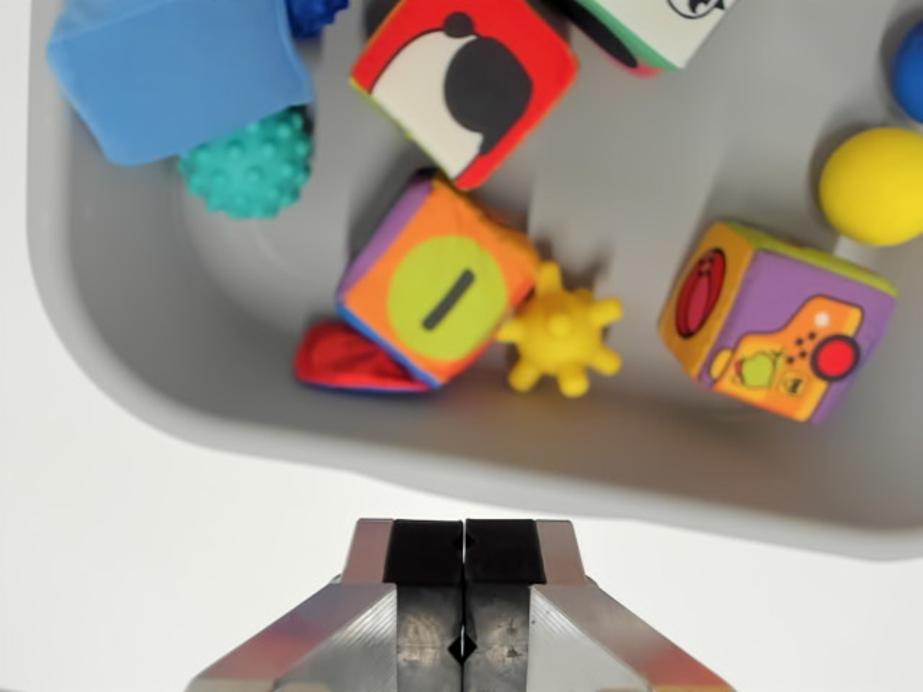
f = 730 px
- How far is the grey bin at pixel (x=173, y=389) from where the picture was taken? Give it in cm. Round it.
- It's about 36 centimetres away.
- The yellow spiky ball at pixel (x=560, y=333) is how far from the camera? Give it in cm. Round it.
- Around 38 centimetres.
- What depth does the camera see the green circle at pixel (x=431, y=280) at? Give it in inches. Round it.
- It's about 14 inches away.
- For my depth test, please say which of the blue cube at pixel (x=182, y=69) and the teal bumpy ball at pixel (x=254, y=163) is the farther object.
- the teal bumpy ball
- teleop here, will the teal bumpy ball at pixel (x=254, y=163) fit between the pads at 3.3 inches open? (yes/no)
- Yes
